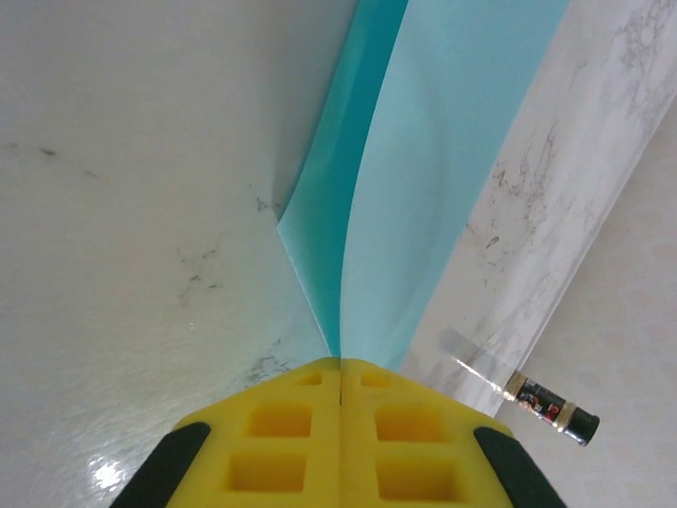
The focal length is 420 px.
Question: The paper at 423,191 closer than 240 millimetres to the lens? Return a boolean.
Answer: True

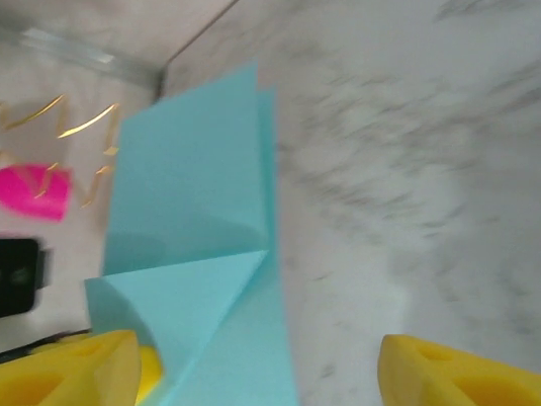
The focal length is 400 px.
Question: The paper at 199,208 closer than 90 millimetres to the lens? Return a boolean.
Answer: False

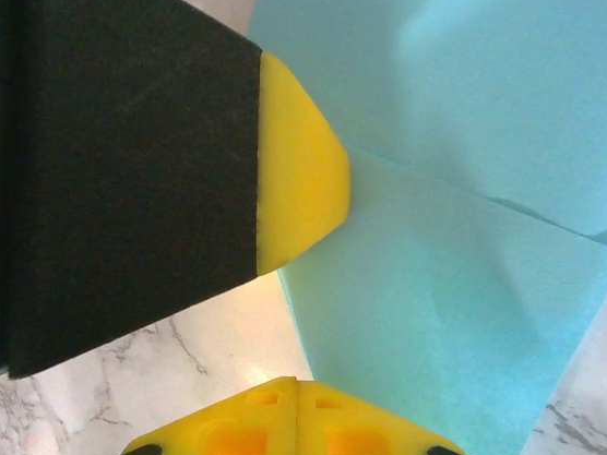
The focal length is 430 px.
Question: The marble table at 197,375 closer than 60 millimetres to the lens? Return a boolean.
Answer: False

